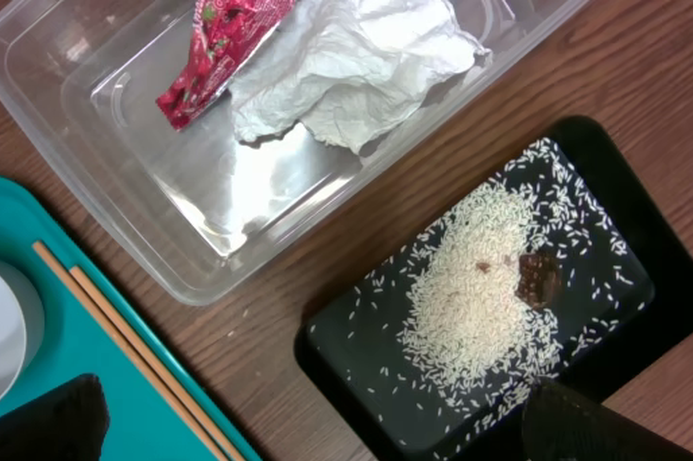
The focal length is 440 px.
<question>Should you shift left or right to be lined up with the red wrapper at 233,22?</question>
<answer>Measured against the claw, the red wrapper at 233,22 lies left.</answer>
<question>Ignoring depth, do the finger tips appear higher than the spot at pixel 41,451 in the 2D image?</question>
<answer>Yep.</answer>
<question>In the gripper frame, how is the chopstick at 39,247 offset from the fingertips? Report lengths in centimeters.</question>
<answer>In the end effector's frame, the offset from the fingertips to the chopstick at 39,247 is 20.6 centimeters to the left, 6.8 centimeters down and 22.1 centimeters forward.</answer>
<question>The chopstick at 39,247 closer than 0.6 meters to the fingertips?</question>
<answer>yep</answer>
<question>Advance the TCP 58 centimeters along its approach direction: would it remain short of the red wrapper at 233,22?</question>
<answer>nope</answer>
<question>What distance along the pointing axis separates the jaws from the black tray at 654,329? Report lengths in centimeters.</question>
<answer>The axial distance from the jaws to the black tray at 654,329 is 21.6 centimeters.</answer>
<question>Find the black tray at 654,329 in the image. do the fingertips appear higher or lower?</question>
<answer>In the image, the fingertips appear lower than the black tray at 654,329.</answer>
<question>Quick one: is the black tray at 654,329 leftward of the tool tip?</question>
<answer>nope</answer>
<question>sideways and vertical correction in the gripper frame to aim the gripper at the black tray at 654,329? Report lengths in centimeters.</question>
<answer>The sideways and vertical offset from the gripper's axis to the black tray at 654,329 is 27.2 centimeters to the right and 13.8 centimeters down.</answer>
